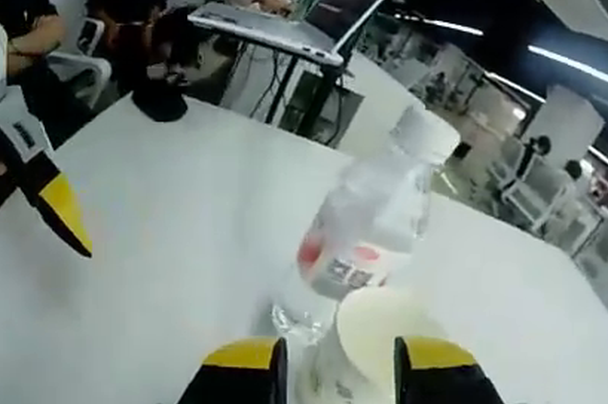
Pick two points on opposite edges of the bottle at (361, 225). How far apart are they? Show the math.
True size: about 5.3 cm
Endpoints: (322, 203), (409, 253)
Apparent size = sqrt((409 - 322)^2 + (253 - 203)^2) = 100 px
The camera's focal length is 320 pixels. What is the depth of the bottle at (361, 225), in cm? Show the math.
Depth = focal length * true size / apparent size = 320 * 5.3 / 100 = 17.0 cm
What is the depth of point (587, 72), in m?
3.15
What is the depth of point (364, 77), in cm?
190.2
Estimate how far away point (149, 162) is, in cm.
29.1
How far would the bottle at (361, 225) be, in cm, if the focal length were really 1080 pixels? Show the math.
Depth = focal length * true size / apparent size = 1080 * 5.3 / 100 = 57.2 cm
